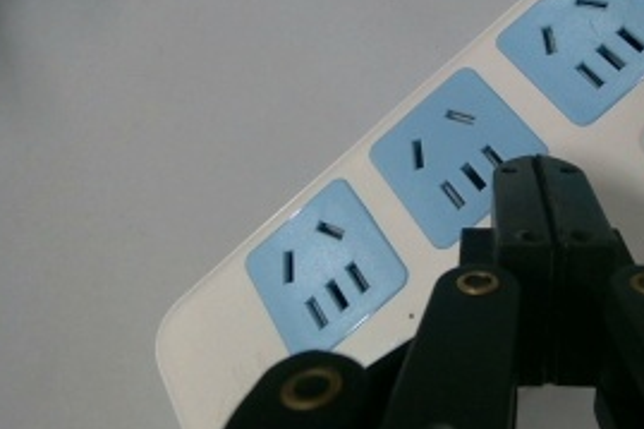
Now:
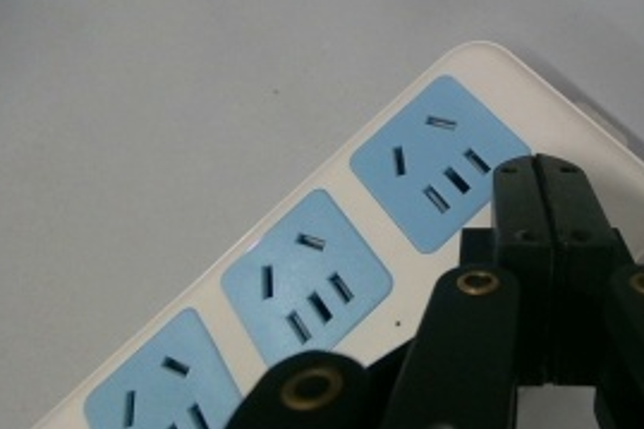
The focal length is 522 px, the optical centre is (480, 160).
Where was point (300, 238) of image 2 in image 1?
[447, 113]
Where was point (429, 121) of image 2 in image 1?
[579, 2]
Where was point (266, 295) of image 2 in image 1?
[416, 166]
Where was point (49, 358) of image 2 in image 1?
[183, 236]
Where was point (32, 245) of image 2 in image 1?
[159, 136]
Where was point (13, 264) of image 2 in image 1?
[142, 153]
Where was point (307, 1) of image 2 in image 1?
out of view
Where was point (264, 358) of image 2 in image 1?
[417, 221]
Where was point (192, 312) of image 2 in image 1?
[342, 181]
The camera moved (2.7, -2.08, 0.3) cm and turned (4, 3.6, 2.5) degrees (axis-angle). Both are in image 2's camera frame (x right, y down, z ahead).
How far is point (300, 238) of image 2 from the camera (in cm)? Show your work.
Same point in image 1: (447, 113)
Lens distortion: small
With the camera's turn undone = (447, 113) rotated by (-4, -3.6, -2.5) degrees = (413, 152)
Disparity in x = 413 - 300 = 113 px
Pixels from centre = 413 - 480 = -67 px
Depth = (focal length · move right - pixels from centre · move ahead) / disparity = (522 · 2.7 - (-67) · 0.3) / 113 = (1409.4 - (-20.1)) / 113 = 1429.5 / 113 = 12.7 cm
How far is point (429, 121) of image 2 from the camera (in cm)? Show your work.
Same point in image 1: (579, 2)
Lens distortion: small
With the camera's turn undone = (579, 2) rotated by (-4, -3.6, -2.5) degrees = (538, 39)
Disparity in x = 538 - 429 = 109 px
Pixels from centre = 538 - 480 = 58 px
Depth = (focal length · move right - pixels from centre · move ahead) / disparity = (522 · 2.7 - 58 · 0.3) / 109 = (1409.4 - 17.4) / 109 = 1392 / 109 = 12.8 cm
